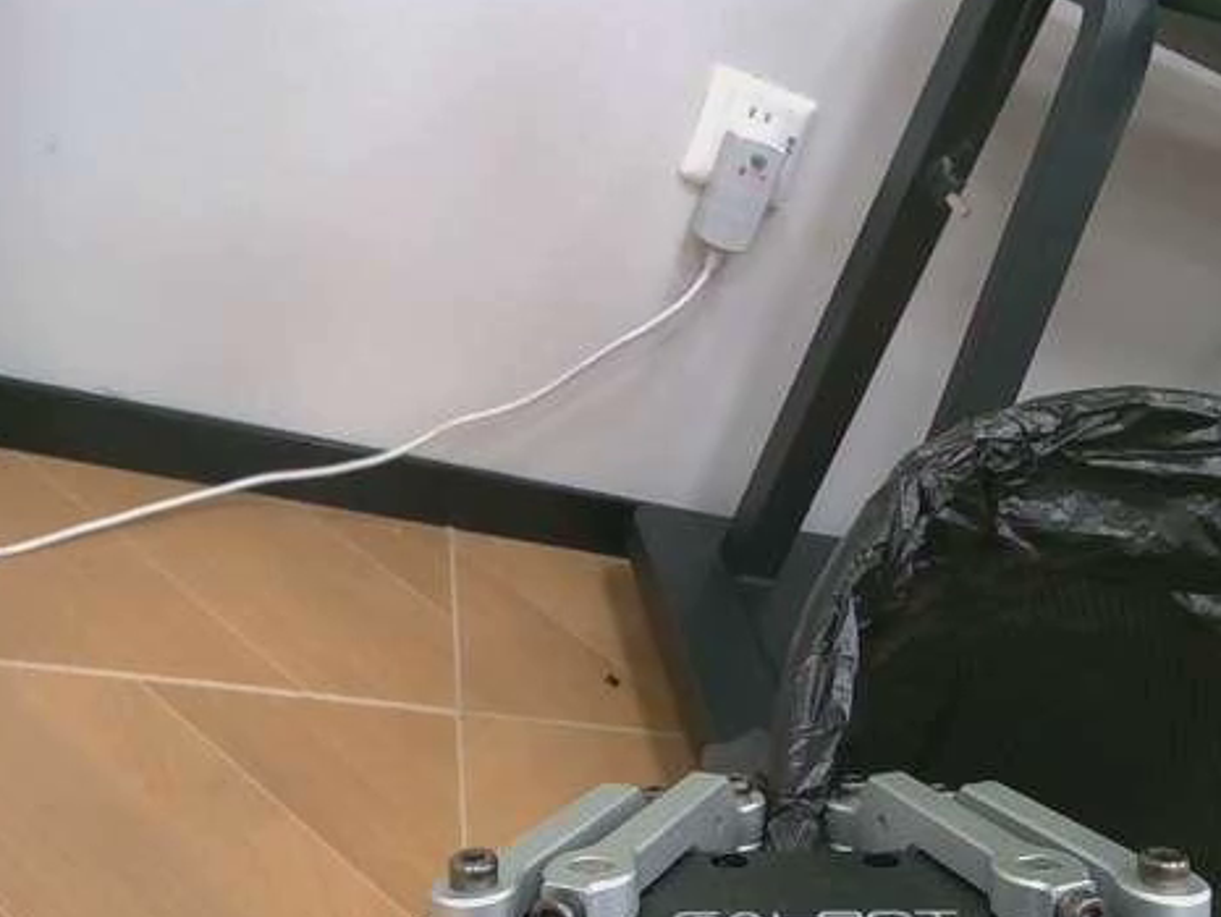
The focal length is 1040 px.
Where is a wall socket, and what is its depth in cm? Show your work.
Pixel: (745, 106)
Endpoints: (700, 120), (800, 154)
Size in the image = sqrt((800 - 700)^2 + (154 - 120)^2) = 106 px
True size: about 8.1 cm
Depth = focal length * true size / size in the image = 1040 * 8.1 / 106 = 79.5 cm
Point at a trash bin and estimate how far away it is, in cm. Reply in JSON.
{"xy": [1188, 617], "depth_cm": 24.0}
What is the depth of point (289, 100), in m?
0.699
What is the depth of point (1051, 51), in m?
0.806
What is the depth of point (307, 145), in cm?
71.7
